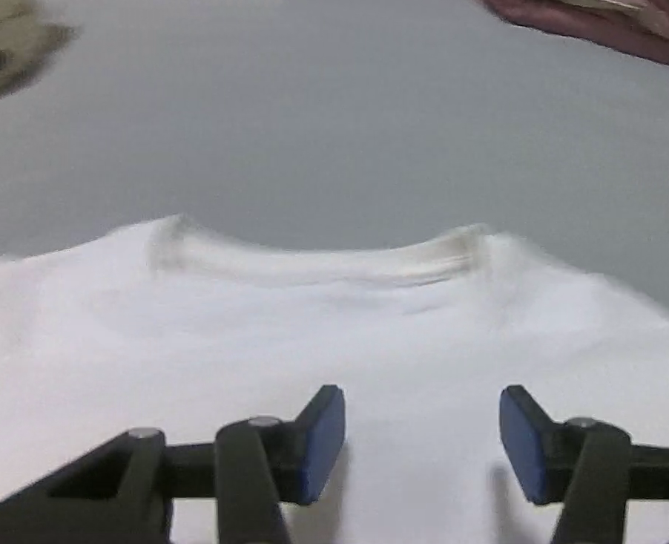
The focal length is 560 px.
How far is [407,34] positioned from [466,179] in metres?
0.260

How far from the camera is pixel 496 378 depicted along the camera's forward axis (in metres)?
0.194

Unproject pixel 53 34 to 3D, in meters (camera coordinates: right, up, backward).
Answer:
(-0.248, 0.197, -0.399)

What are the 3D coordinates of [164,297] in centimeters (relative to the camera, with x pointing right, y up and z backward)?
(-6.3, -0.9, -19.9)

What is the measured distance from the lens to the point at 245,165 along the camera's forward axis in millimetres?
291

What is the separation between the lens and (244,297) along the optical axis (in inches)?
8.23

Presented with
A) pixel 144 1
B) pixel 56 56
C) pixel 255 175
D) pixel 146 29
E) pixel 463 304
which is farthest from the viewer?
pixel 144 1

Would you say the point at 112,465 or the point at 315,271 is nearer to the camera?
the point at 112,465

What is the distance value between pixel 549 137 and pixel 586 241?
127 mm

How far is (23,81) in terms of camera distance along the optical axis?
1.096 feet

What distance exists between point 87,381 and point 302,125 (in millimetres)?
219

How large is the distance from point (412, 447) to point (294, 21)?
1.399 feet

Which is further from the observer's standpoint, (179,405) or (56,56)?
(56,56)

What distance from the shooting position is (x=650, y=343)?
0.216m

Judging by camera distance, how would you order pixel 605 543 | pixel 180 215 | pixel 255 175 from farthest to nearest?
pixel 255 175
pixel 180 215
pixel 605 543

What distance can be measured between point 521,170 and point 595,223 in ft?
0.198

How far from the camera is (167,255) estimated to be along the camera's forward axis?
22.0 centimetres

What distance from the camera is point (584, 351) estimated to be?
20.9cm

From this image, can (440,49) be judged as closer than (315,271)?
No

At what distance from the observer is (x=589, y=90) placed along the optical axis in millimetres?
486

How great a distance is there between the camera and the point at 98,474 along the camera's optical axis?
0.085 meters

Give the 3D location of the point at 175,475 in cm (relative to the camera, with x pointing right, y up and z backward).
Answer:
(-3.0, -3.7, -9.4)

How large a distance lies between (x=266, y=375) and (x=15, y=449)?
87 mm
